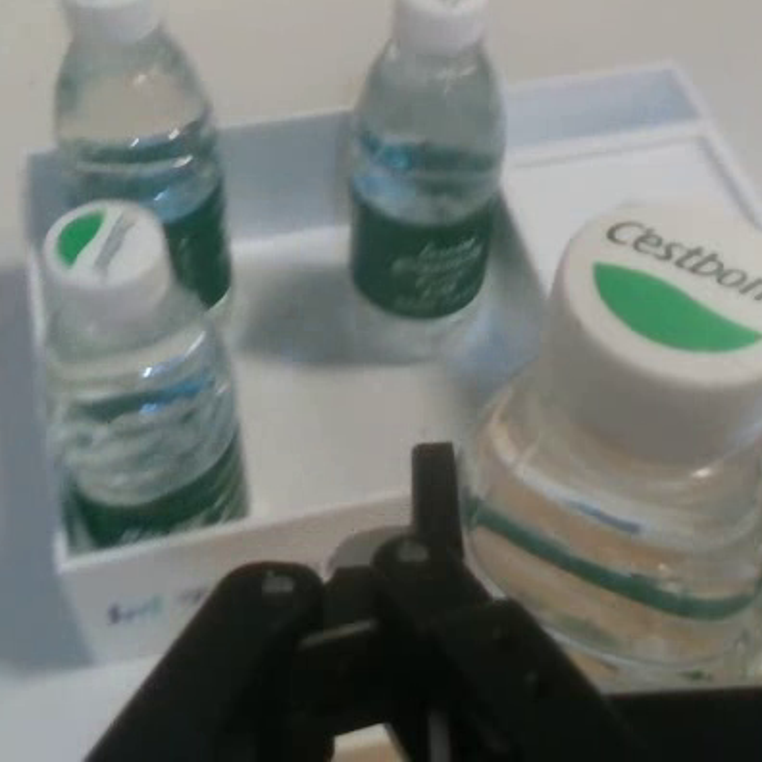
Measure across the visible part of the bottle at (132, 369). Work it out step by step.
Actual size ≈ 5.3 cm
Edge pixels: (46, 381), (226, 358)
Size in pixels = √((226 - 46)² + (381 - 358)²) = 181 px
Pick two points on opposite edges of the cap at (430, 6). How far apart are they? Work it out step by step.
Actual size ≈ 3.0 cm
Edge pixels: (395, 3), (485, 11)
Size in pixels = √((485 - 395)² + (11 - 3)²) = 90 px
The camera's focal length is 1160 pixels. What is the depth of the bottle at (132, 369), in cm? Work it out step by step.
Distance from the camera = focal length × actual size / size in pixels = 1160 × 5.3 / 181 = 34.0 cm
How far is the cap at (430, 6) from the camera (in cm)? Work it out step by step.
Distance from the camera = focal length × actual size / size in pixels = 1160 × 3.0 / 90 = 38.7 cm
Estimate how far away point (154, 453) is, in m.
0.350
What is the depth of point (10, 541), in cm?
45.8
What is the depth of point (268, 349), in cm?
51.9
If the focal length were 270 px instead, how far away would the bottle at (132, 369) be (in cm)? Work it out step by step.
Distance from the camera = focal length × actual size / size in pixels = 270 × 5.3 / 181 = 7.9 cm
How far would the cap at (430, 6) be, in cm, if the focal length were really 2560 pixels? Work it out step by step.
Distance from the camera = focal length × actual size / size in pixels = 2560 × 3.0 / 90 = 85.3 cm
